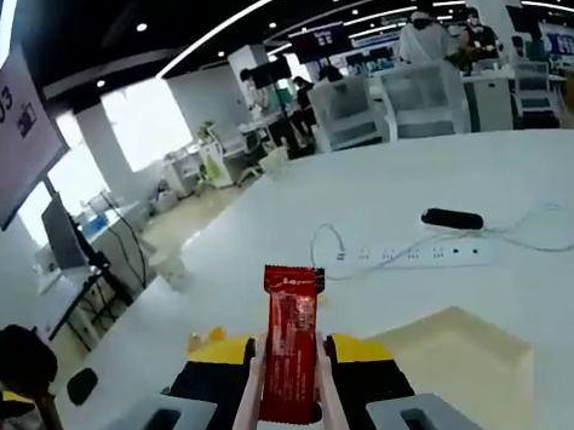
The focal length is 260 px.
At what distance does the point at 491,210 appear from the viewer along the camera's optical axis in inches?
14.54

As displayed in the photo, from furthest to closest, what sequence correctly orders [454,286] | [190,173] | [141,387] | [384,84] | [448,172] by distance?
1. [190,173]
2. [384,84]
3. [448,172]
4. [141,387]
5. [454,286]

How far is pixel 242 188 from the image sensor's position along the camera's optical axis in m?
3.705

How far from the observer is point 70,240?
0.540 metres

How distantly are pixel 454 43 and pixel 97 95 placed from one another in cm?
552.3

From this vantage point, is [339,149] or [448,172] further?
[339,149]

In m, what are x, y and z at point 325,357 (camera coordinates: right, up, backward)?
(0.015, -0.055, -0.088)

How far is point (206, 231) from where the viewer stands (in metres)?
0.778

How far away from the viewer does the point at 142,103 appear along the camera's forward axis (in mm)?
4364

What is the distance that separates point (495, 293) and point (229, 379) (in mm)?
344

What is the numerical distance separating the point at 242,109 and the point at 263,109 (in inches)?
101.60

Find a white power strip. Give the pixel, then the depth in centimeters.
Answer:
(411, 252), 38.1 centimeters

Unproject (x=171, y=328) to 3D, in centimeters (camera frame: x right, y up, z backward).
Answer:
(-22.8, -22.3, -43.2)

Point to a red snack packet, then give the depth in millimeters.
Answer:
(291, 336), 128 millimeters

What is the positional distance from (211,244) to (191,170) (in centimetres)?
401.2

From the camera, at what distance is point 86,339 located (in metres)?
1.484

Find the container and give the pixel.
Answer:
[466, 356]

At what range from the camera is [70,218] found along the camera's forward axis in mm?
606

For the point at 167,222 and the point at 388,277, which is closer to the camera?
the point at 388,277

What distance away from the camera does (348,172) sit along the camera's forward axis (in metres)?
0.764
